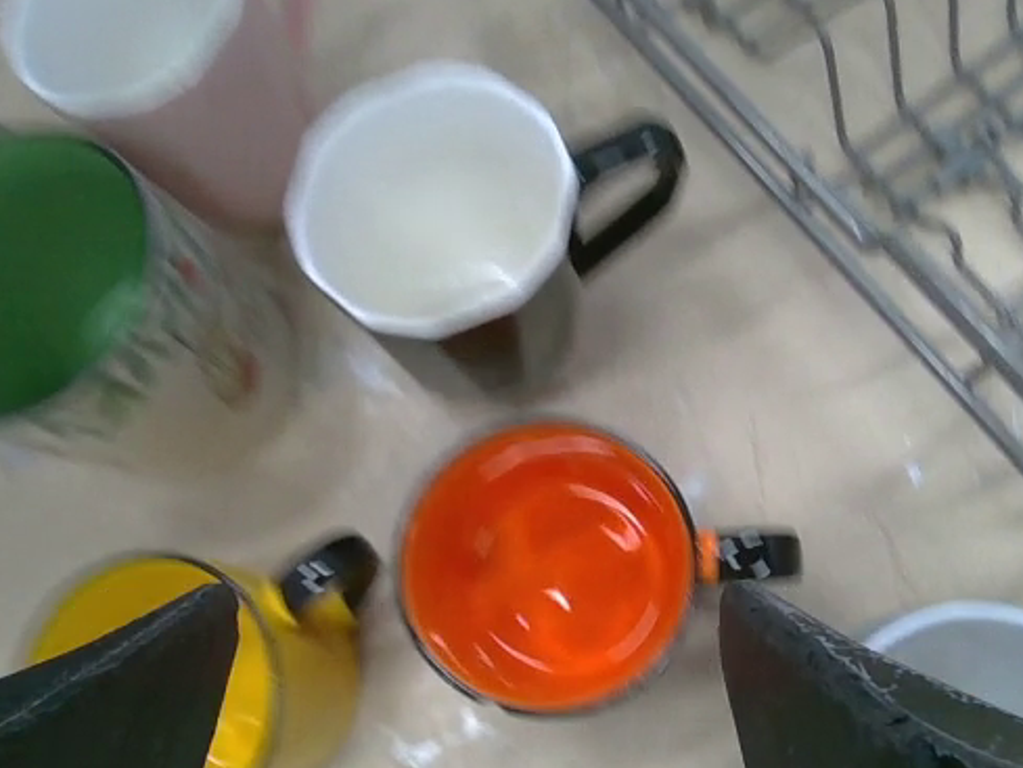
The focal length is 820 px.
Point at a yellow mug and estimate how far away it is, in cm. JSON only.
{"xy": [289, 704], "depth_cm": 24.7}
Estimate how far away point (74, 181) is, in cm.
26.5
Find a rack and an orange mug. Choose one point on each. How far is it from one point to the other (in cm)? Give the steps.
Rack: at (959, 122), depth ≈ 33.2 cm
Orange mug: at (555, 557), depth ≈ 31.9 cm
Gap in the image plane ≈ 24.4 cm
Depth gap = 33.2 − 31.9 = 1.3 cm
Total distance = √(gap in the image plane² + depth gap²) = √(24.4² + 1.3²) = 24.4 cm
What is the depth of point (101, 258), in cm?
28.4
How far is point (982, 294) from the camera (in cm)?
31.6
